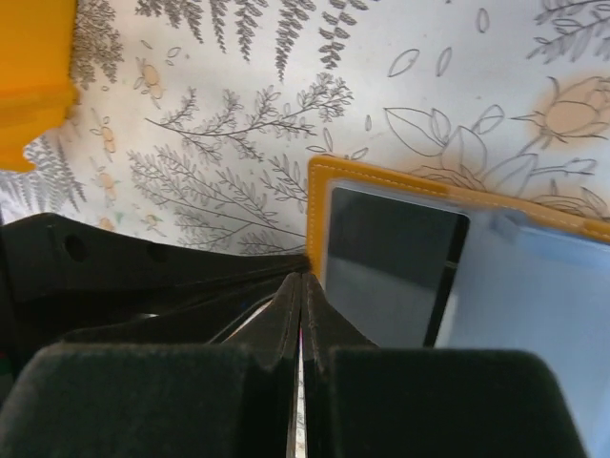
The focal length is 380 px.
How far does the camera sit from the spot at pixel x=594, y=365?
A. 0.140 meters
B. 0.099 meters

A

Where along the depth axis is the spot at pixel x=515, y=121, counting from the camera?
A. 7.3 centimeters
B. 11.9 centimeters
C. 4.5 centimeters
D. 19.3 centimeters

B

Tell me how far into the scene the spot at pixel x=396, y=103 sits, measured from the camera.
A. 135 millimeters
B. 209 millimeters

A

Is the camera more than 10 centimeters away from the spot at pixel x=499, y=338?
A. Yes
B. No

A

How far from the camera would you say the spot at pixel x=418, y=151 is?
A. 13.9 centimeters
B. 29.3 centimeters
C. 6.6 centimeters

A

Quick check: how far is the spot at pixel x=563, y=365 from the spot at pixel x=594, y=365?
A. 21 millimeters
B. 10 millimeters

B

